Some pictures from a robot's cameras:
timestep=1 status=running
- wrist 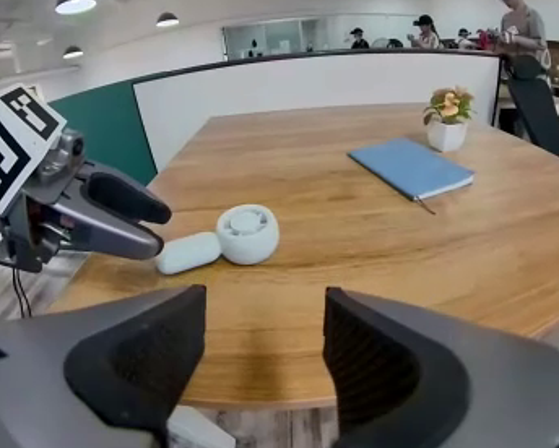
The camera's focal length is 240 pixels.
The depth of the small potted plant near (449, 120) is 44.8 centimeters.
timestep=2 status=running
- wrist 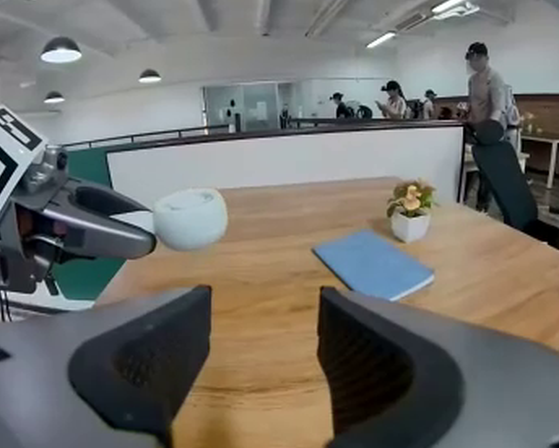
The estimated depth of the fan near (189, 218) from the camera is 21.8 centimeters.
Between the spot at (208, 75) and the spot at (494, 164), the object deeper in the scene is the spot at (208, 75).
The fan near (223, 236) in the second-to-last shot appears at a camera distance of 27.6 centimeters.
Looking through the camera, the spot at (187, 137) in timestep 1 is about 105.0 centimeters away.
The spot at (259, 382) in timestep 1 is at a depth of 18.8 centimeters.
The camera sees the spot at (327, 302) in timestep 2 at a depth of 10.9 centimeters.
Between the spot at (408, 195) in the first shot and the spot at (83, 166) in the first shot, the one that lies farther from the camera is the spot at (408, 195) in the first shot.
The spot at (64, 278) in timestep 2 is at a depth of 122.5 centimeters.
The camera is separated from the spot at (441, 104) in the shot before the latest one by 44.3 centimeters.
